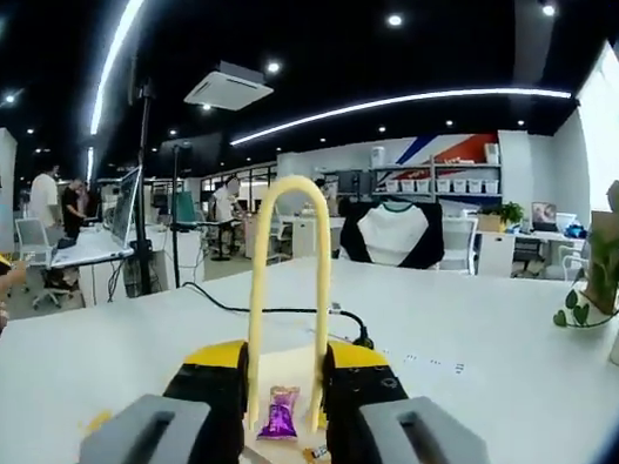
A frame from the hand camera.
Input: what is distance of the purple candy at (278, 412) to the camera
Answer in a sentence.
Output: Its depth is about 0.20 m.
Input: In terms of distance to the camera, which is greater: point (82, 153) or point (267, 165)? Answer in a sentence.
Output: Point (267, 165) is farther.
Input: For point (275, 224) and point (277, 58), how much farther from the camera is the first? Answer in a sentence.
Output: My estimate is 1.27 m.
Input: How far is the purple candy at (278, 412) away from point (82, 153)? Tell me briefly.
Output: Best guess: 5.97 m.
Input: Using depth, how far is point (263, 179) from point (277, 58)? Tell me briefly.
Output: About 3.52 m.
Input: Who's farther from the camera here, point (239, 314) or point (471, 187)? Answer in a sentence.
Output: Point (471, 187) is the farther one.
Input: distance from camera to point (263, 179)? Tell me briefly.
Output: Roughly 5.86 m.
